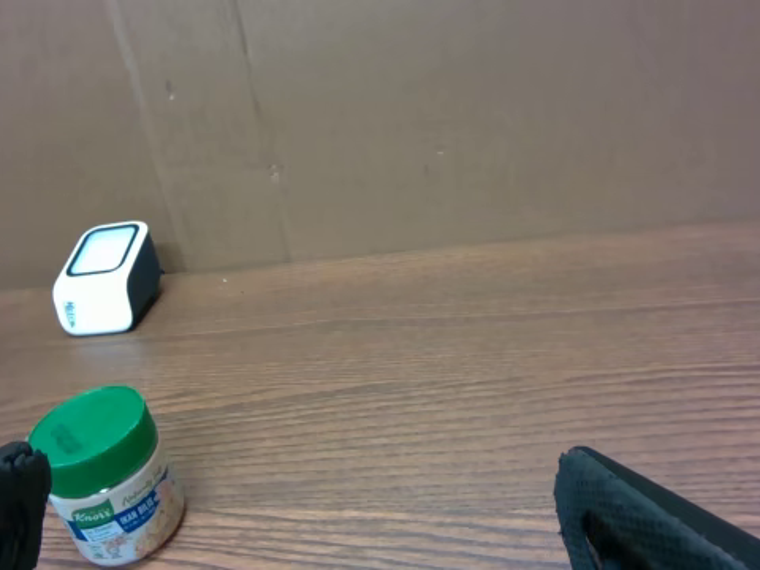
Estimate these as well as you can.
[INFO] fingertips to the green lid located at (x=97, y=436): 22.1 centimeters
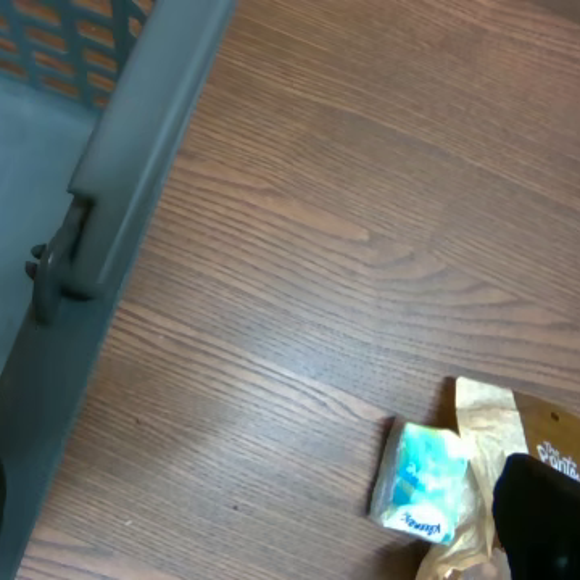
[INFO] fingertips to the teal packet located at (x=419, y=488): 29.8 centimeters
